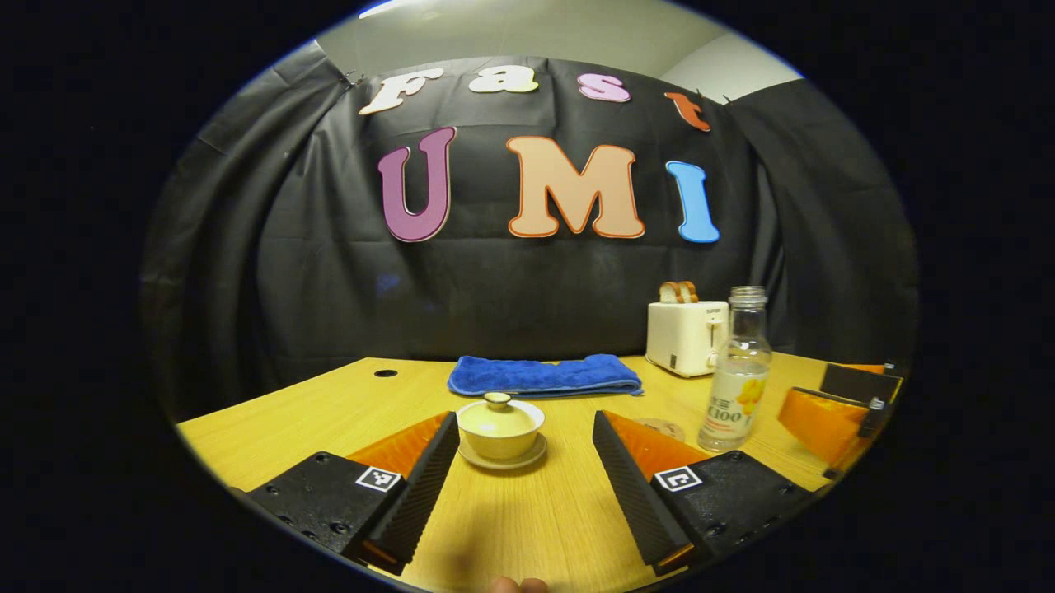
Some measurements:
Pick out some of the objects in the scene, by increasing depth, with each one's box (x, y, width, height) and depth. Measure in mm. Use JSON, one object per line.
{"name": "clear glass bottle", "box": [697, 286, 75, 166], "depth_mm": 167}
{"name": "blue towel", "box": [448, 354, 195, 44], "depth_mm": 422}
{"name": "white toaster", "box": [645, 301, 84, 75], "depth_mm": 429}
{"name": "colorful letter cutout", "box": [507, 136, 138, 103], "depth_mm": 550}
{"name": "colorful letter cutout", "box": [377, 127, 79, 115], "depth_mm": 575}
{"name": "colorful letter cutout", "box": [666, 161, 54, 82], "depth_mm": 600}

